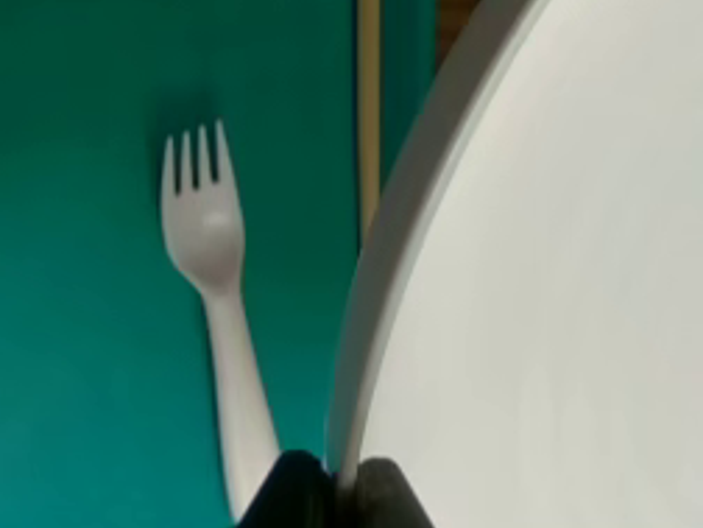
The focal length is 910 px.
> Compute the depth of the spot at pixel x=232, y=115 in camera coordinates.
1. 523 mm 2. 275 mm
2. 275 mm
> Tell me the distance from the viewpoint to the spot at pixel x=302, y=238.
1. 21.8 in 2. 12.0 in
2. 12.0 in
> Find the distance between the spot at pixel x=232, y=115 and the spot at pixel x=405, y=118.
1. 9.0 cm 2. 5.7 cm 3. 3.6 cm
2. 5.7 cm
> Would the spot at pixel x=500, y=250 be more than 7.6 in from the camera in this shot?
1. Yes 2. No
2. No
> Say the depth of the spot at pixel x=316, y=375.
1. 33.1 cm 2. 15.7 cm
1. 33.1 cm
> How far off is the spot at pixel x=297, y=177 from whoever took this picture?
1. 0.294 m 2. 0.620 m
1. 0.294 m
